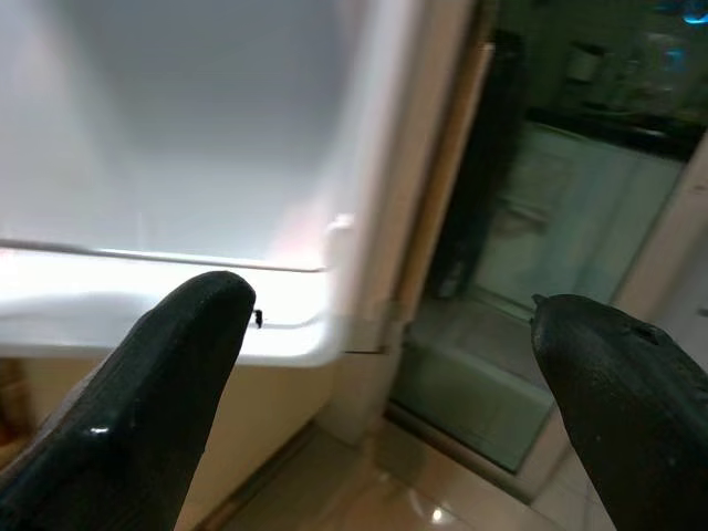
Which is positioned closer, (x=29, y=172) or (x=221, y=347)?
(x=221, y=347)

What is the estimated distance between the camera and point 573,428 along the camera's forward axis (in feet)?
0.273

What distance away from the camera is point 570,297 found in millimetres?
92

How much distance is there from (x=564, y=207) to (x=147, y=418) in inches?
37.20

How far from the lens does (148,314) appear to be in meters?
0.074

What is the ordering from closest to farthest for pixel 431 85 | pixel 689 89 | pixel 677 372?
pixel 677 372
pixel 431 85
pixel 689 89

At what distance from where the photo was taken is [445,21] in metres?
0.191

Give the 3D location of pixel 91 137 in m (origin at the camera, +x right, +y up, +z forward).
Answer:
(-0.137, 0.065, 0.230)

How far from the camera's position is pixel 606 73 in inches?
34.94

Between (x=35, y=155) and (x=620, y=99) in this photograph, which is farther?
(x=620, y=99)

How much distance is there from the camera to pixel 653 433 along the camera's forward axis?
2.51 inches

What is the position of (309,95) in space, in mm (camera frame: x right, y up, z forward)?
(-23, 86, 230)

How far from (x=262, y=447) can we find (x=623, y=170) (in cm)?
82.1

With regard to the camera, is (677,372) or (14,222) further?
(14,222)

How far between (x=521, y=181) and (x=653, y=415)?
981mm

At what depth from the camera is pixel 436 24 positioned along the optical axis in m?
0.188

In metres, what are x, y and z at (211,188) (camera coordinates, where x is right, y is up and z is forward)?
(-0.080, 0.041, 0.249)

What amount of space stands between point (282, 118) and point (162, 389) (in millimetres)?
196

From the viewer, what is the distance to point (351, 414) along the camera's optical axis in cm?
91.1

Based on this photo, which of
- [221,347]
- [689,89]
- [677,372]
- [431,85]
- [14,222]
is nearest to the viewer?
[677,372]

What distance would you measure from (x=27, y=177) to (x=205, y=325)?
8.79 inches

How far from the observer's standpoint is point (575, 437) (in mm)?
83

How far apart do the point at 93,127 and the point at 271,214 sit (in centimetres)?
10.1
